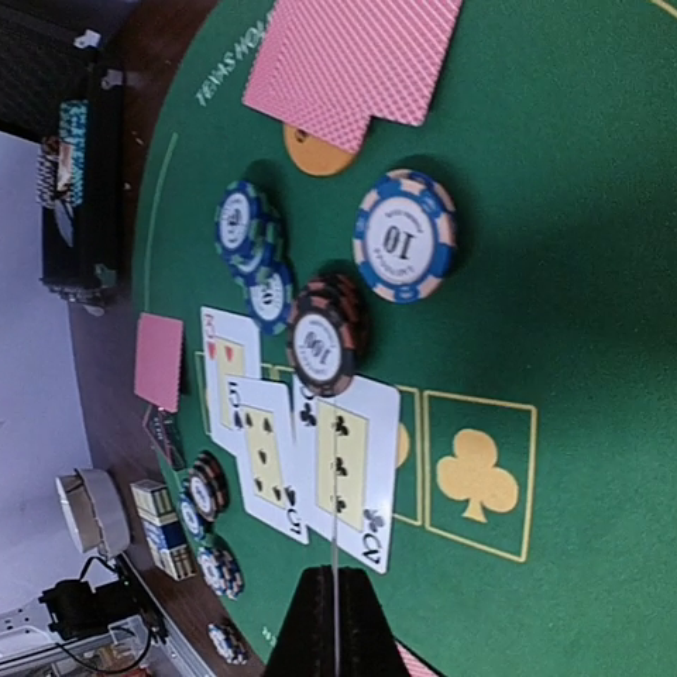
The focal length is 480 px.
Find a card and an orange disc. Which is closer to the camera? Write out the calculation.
Card: at (272, 473), depth ~ 24.9 cm
Orange disc: at (316, 158), depth ~ 18.2 cm
Depths: 18.2 < 24.9
Closer to the camera: orange disc
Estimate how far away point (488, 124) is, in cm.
12.7
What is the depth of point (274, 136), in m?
0.206
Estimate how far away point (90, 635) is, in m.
0.543
